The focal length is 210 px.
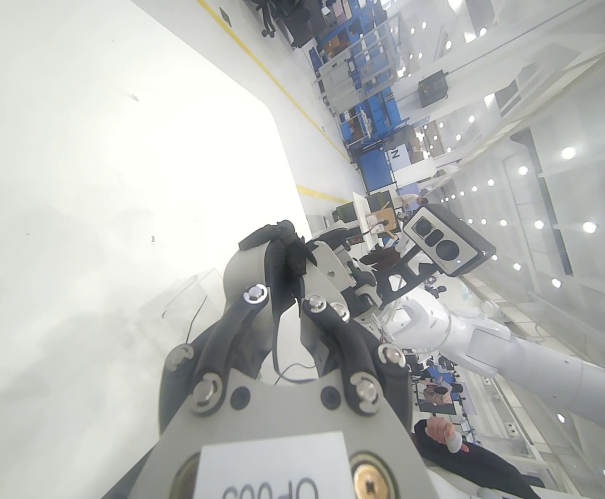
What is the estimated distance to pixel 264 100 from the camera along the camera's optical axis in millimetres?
2230

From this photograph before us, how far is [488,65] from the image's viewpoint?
410.0 centimetres

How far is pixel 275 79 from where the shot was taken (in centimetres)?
262.2

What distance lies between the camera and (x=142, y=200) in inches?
10.68

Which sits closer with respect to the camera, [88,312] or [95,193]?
[88,312]

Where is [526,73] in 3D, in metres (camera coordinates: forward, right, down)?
(3.993, 4.476, -3.322)

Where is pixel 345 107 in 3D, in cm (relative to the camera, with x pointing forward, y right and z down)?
(476.1, 123.8, -316.5)

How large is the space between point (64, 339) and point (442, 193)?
25.160 feet

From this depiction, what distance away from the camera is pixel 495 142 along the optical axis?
16.673 feet

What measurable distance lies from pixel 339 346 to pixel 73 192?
0.956ft

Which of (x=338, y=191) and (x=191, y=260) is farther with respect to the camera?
(x=338, y=191)

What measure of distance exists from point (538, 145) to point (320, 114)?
14.924ft

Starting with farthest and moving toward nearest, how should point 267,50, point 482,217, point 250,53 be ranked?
1. point 482,217
2. point 267,50
3. point 250,53

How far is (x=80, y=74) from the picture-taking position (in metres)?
0.247

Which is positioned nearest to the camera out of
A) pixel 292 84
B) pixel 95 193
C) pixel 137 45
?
pixel 95 193

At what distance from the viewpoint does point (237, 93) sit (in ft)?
1.764

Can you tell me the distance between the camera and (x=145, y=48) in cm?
33.6

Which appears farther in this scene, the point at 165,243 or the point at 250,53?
the point at 250,53

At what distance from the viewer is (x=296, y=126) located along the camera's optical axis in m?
2.911

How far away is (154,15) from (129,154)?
65.70 inches

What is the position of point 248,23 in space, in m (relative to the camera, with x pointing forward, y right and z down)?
(2.320, -0.469, -2.474)

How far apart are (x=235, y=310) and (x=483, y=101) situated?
737.7 centimetres

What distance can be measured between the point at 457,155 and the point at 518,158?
1164 mm
